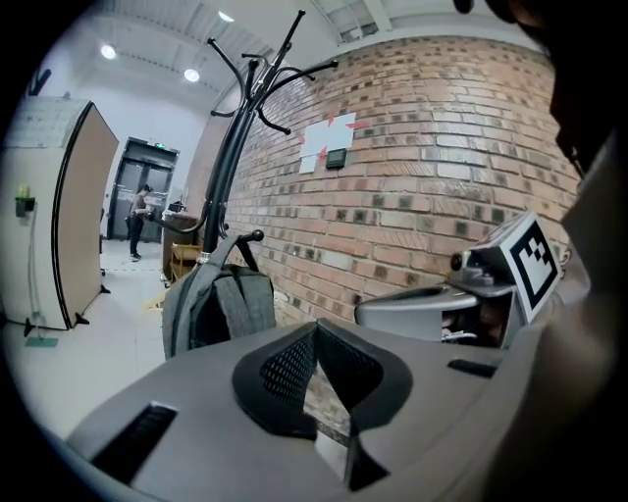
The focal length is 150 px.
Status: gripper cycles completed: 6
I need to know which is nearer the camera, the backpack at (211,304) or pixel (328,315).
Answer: backpack at (211,304)
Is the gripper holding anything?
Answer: No, the gripper does not appear to be holding anything.
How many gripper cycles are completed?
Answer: 6 cycles.
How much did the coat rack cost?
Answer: Can't tell from the photo.
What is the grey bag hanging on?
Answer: The black coat rack.
